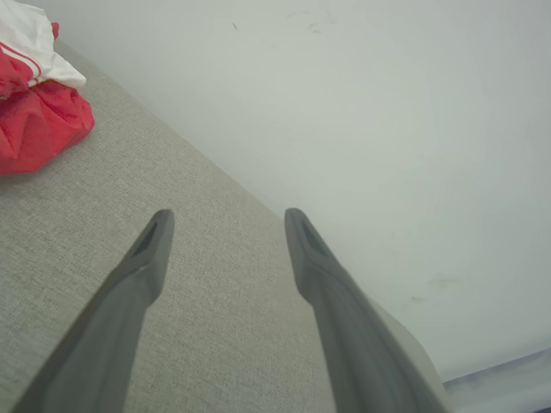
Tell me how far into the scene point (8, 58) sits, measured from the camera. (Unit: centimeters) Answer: 15.4 cm
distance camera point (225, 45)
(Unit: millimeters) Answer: 500 mm
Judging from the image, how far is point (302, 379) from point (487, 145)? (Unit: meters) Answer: 0.610 m
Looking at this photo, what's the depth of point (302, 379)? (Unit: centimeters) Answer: 28.9 cm
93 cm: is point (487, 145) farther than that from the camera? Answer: No
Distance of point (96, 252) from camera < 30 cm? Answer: Yes
